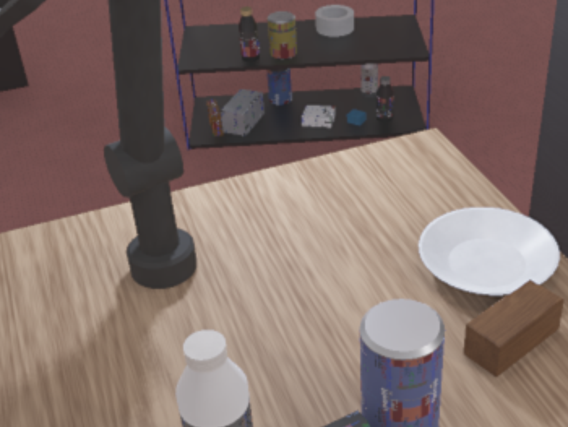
**Question:** What distance is there between the plate at pixel [487, 250] and the block at pixel [513, 327], in inches?
**Answer:** roughly 6.3 inches

**Question:** Need the closer of the block at pixel [513, 327] and the surface at [91, 203] to the camera.
**Answer:** the block at pixel [513, 327]

**Question:** How do the can at pixel [401, 374] and the plate at pixel [487, 250] compare, which is closer to the camera?
**Answer:** the can

**Question:** Is the surface at [391, 338] at a shallower depth than the surface at [302, 377]? True or false?
**Answer:** true

